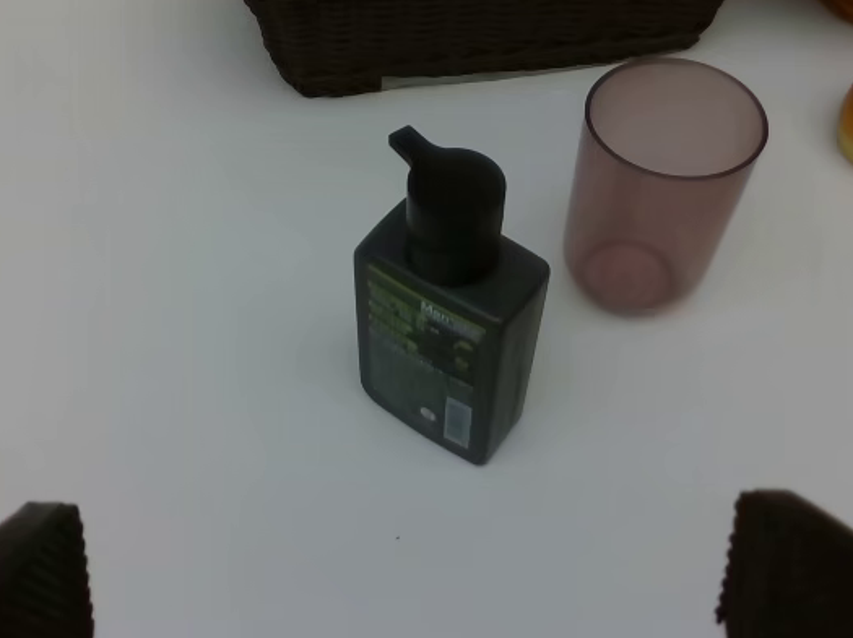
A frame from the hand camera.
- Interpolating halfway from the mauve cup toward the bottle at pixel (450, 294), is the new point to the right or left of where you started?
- left
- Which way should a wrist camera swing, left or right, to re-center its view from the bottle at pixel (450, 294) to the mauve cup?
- right
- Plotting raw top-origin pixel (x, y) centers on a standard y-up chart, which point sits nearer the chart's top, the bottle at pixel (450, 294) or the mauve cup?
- the bottle
